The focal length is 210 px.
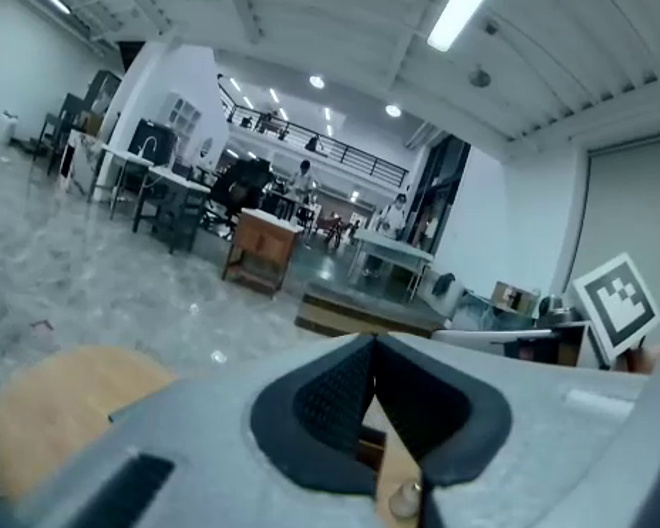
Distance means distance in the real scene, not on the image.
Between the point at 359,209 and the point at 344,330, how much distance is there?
415.3 centimetres

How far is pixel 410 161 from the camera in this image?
4981mm

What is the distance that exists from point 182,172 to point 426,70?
472.6cm

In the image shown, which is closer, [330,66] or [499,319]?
[499,319]

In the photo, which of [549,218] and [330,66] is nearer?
[549,218]

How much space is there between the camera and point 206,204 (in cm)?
309.3

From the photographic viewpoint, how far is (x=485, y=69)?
45.83 inches

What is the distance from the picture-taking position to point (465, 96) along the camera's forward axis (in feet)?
5.436

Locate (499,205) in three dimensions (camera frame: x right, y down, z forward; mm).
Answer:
(2230, -715, 2213)

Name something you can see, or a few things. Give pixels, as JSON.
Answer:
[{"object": "container", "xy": [406, 495]}]

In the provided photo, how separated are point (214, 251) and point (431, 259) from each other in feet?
9.549

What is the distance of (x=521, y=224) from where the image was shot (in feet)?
5.896

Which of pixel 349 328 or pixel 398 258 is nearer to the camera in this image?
pixel 349 328

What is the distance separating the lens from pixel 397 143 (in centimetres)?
488.2

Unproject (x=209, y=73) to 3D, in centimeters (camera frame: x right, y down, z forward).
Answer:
(-290.8, -399.5, 346.2)

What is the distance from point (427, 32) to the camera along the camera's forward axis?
3.274 ft

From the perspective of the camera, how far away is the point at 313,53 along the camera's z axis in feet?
6.277

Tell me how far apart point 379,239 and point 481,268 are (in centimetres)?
147.6
